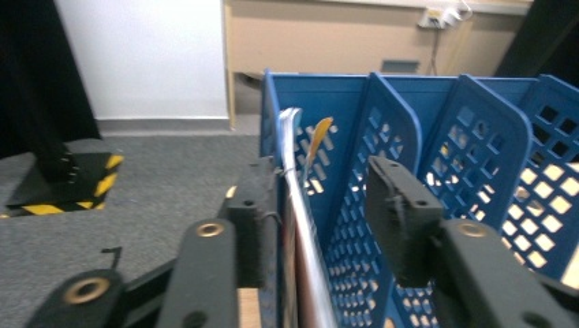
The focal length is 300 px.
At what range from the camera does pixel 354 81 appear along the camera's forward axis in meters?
0.232

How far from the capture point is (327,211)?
12.86 inches

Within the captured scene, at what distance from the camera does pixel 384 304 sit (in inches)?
8.86

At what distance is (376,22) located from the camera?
141.8cm

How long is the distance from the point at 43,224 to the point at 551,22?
2168 mm

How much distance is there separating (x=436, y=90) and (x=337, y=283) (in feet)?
0.721

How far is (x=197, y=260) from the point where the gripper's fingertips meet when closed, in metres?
0.062

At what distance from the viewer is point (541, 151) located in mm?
264

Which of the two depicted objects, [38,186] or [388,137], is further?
[38,186]

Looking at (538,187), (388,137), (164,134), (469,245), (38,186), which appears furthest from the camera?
(164,134)

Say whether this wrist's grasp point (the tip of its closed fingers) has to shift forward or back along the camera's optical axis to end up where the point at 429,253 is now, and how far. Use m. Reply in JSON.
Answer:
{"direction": "back", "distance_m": 0.038}

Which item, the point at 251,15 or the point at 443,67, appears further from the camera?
the point at 443,67

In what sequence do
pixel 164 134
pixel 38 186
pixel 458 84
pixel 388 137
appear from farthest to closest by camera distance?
1. pixel 164 134
2. pixel 38 186
3. pixel 458 84
4. pixel 388 137

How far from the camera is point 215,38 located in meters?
1.326

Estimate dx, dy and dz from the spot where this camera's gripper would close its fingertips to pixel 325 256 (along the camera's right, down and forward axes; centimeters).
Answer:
(3.4, 10.6, 25.1)

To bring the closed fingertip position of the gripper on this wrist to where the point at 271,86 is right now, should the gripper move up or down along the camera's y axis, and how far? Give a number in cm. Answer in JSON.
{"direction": "up", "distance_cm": 5.8}

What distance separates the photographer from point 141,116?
152.8 centimetres

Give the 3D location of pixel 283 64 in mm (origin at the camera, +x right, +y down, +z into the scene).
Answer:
(-35, -501, 1498)

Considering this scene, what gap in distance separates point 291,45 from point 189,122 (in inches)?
26.12

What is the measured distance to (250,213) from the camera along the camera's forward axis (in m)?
0.075

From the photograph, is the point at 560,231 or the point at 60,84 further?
the point at 60,84

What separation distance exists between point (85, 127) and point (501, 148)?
143.1 centimetres

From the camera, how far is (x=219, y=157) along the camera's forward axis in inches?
57.68

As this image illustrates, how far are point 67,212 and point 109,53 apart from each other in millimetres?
697

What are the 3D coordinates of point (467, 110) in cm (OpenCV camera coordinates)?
(14.5, -4.4, 24.0)

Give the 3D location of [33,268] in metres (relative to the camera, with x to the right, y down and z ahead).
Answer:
(-0.857, 0.349, 0.981)

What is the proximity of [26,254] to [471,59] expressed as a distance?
2211 millimetres
